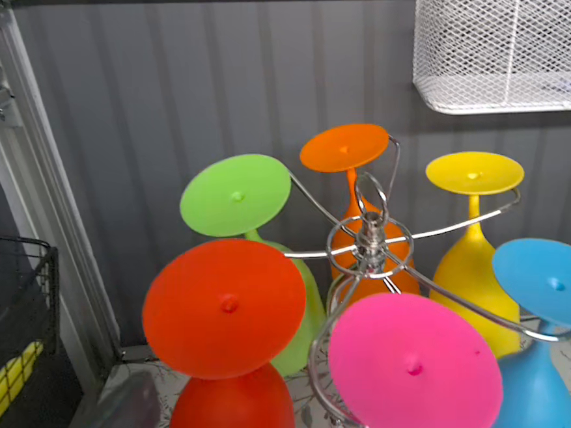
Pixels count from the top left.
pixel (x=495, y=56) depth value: 337 millimetres
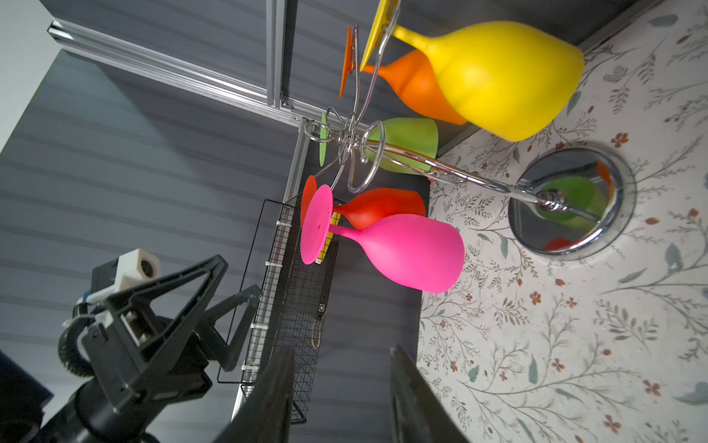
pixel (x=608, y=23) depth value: 354 millimetres
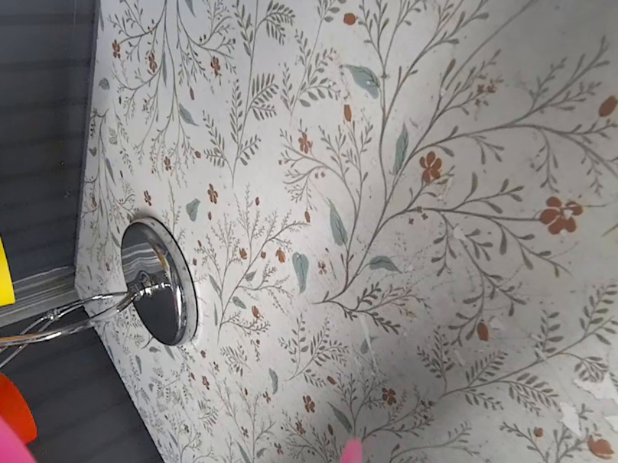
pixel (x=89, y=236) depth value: 780 millimetres
